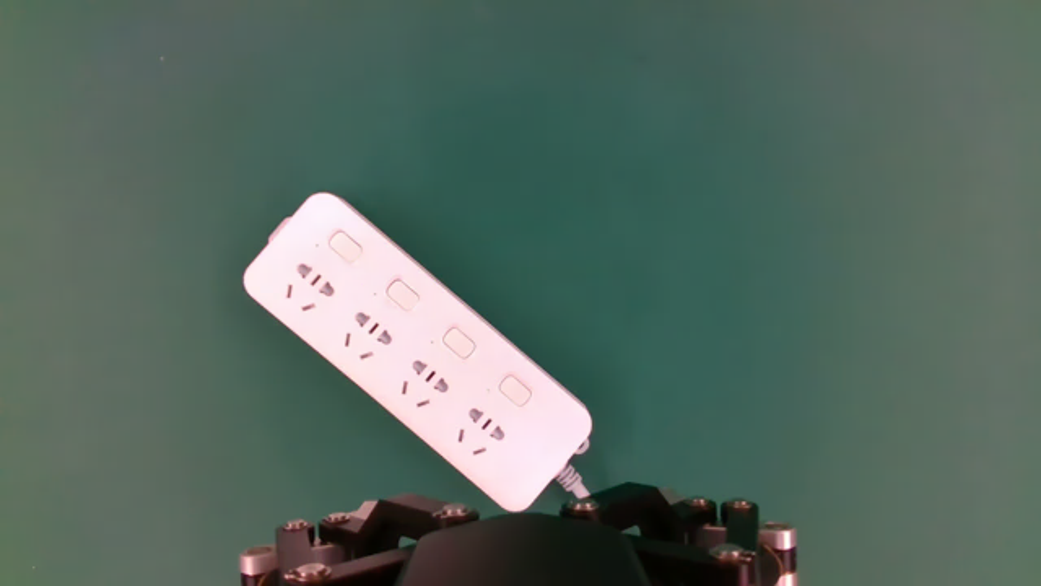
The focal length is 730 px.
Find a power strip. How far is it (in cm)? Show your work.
Location: (334, 279)
Edges: (276, 231), (559, 468)
Size in pixels = sqrt((559 - 276)^2 + (468 - 231)^2) = 369 px
Physical size: about 21.0 cm
Distance from the camera = focal length * physical size / size in pixels = 730 * 21.0 / 369 = 41.5 cm
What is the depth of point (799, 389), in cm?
45.2
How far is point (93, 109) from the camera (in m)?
0.44
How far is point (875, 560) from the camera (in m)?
0.46
